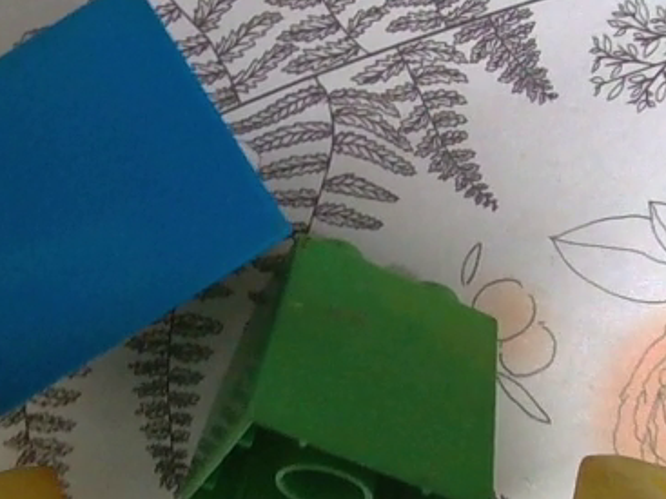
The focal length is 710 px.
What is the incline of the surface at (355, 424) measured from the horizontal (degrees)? 43°
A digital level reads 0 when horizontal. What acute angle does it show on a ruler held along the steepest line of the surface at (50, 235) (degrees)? 2°
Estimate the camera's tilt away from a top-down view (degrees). 11°
